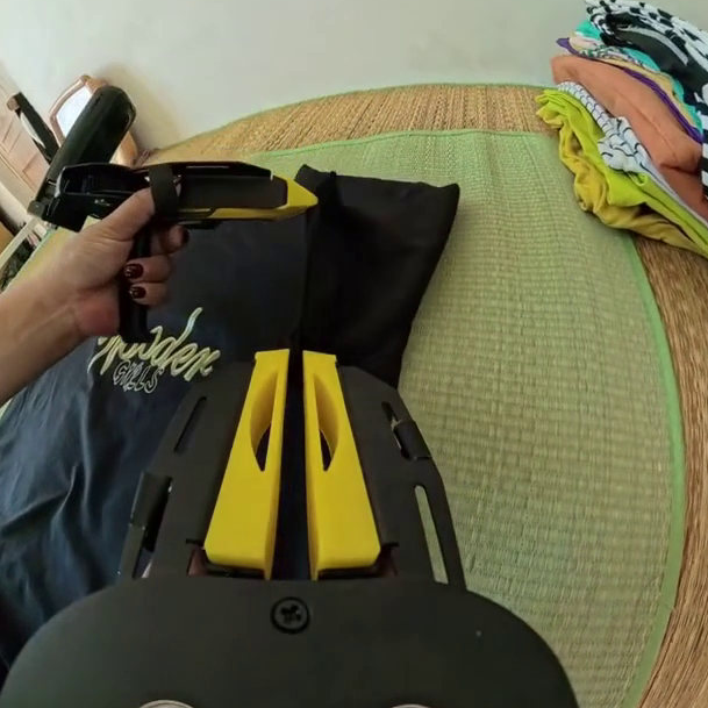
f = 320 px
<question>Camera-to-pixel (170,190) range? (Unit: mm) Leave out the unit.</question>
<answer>156</answer>
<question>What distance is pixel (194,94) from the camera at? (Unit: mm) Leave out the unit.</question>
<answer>576</answer>
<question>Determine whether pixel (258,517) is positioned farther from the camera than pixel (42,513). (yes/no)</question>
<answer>No</answer>
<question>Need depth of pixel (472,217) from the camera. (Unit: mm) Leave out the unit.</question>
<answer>272</answer>
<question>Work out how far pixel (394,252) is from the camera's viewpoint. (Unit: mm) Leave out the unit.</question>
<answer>248</answer>
